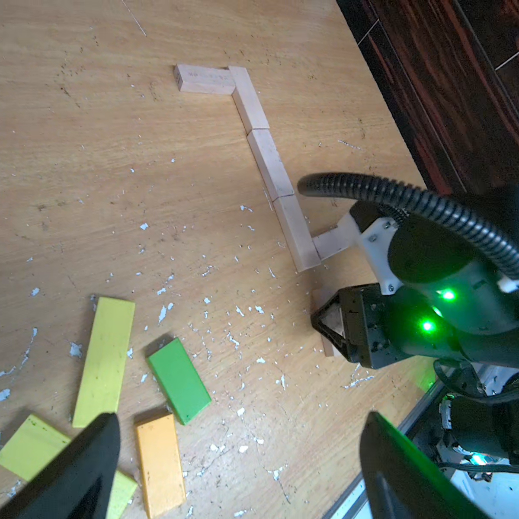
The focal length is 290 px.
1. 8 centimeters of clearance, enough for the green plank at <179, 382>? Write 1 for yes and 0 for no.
1
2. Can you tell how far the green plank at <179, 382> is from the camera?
Roughly 24.2 centimeters.
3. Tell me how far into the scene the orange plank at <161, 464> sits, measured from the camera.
Somewhere near 22.2 centimeters.
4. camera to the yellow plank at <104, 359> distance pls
That's 22.4 centimeters.
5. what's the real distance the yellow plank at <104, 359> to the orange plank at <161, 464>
Best guess: 8.6 centimeters.
